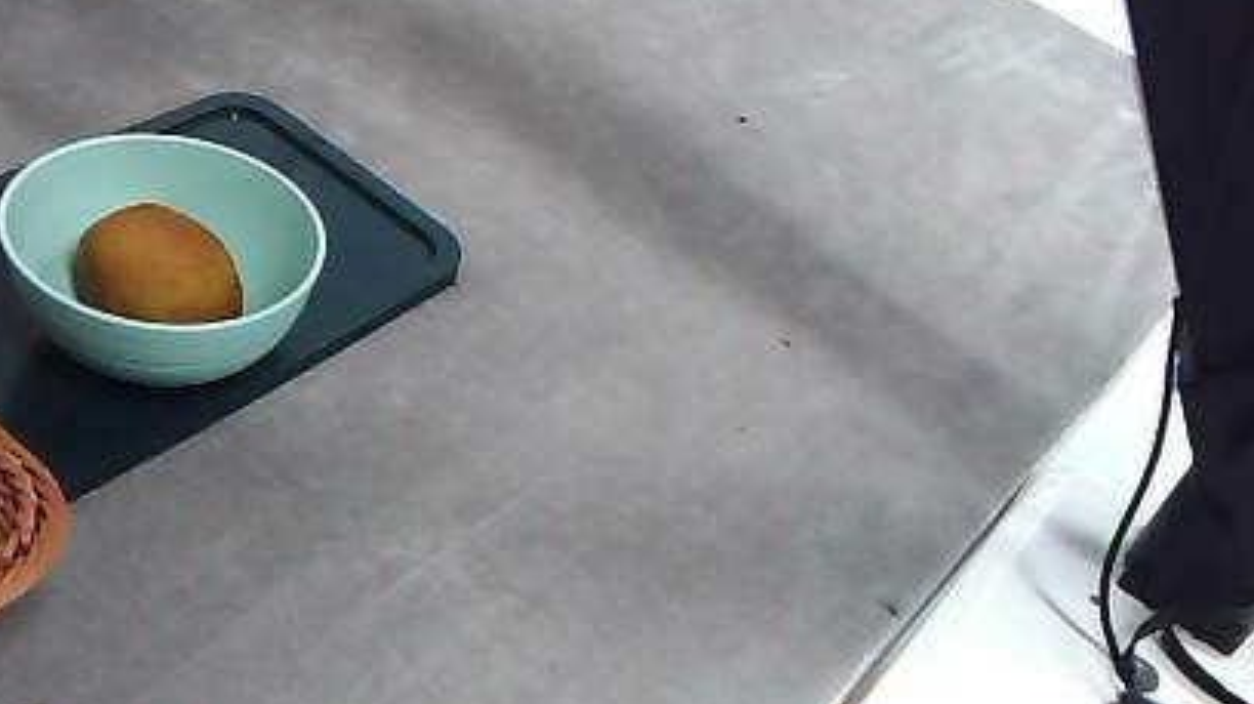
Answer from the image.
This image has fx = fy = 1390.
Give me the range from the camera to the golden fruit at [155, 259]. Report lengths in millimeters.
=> 543 mm.
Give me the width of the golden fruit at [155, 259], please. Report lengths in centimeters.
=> 6 cm.
